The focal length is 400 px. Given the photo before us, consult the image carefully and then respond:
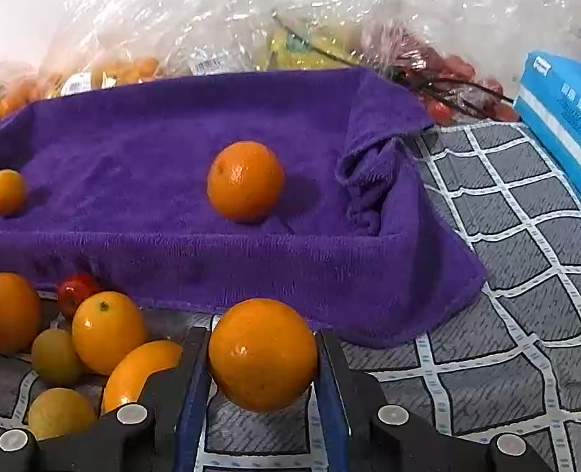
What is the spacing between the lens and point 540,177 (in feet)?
0.717

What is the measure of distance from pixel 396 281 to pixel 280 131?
0.180 metres

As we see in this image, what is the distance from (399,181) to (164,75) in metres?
0.267

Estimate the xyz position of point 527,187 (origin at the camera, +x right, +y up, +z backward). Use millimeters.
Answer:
(149, 30, -217)

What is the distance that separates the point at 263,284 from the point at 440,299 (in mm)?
75

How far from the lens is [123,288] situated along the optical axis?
16.9 centimetres

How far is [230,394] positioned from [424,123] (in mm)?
220

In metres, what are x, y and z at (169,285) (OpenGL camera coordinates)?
(-0.052, -0.021, -0.165)

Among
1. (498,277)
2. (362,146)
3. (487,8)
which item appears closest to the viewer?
(498,277)

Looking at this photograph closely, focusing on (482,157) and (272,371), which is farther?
(482,157)

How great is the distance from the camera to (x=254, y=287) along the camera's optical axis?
0.159 metres

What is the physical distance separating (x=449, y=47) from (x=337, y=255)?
29.1 cm

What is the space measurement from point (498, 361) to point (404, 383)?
0.040 m

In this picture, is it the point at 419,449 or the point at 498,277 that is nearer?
the point at 419,449

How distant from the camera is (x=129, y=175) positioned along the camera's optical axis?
0.856 ft

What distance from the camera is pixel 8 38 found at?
1.330 feet

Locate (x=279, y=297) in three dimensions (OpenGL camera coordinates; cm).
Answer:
(-0.4, -2.5, -15.9)

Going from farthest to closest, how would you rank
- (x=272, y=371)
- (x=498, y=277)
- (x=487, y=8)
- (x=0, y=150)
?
(x=487, y=8) > (x=0, y=150) > (x=498, y=277) > (x=272, y=371)

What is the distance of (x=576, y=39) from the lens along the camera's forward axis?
0.387 metres

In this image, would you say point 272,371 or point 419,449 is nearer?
point 419,449

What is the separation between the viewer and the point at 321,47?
323mm

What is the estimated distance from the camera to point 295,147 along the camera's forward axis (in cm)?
27.4

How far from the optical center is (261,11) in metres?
0.331
